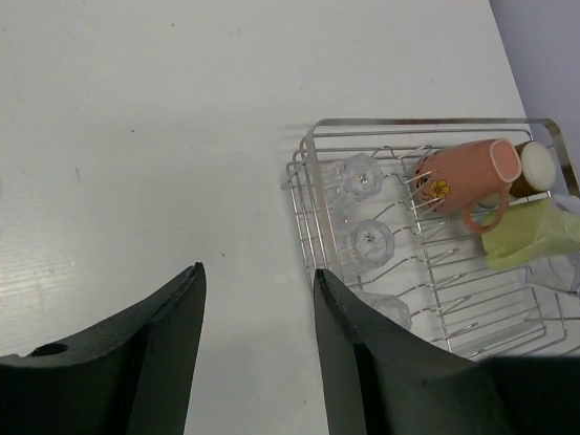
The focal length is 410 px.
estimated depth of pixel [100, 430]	64 mm
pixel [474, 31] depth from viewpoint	725 mm
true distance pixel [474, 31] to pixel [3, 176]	741 mm
